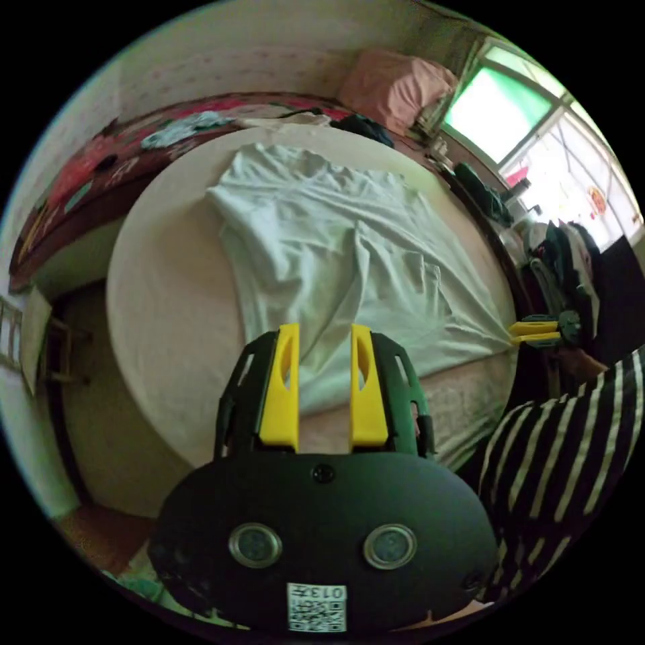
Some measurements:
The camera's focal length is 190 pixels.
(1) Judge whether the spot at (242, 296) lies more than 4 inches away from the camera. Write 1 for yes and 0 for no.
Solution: 1
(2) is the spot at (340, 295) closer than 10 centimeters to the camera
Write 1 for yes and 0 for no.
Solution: 0
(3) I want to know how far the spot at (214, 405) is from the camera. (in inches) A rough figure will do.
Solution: 6 inches
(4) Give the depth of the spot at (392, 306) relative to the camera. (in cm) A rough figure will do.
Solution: 23 centimeters
